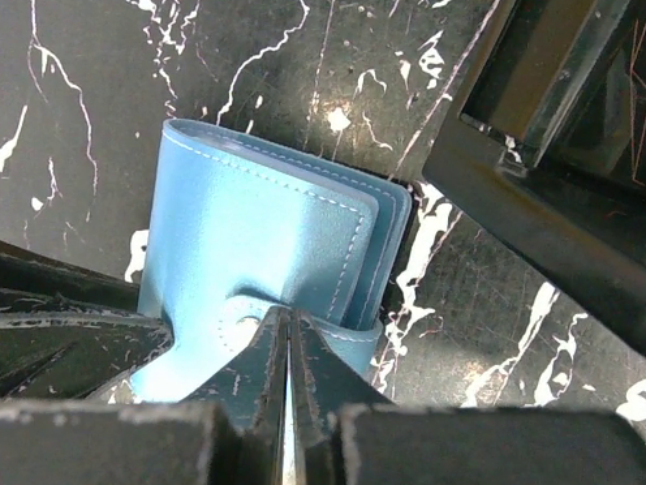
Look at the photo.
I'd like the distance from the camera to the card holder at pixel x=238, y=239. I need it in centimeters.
14.9
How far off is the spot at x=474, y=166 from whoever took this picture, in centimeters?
9.9
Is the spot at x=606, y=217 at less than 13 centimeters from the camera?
yes
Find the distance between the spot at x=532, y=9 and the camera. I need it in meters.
0.098
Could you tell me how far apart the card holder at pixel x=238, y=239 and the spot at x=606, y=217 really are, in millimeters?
95
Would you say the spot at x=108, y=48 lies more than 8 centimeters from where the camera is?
yes
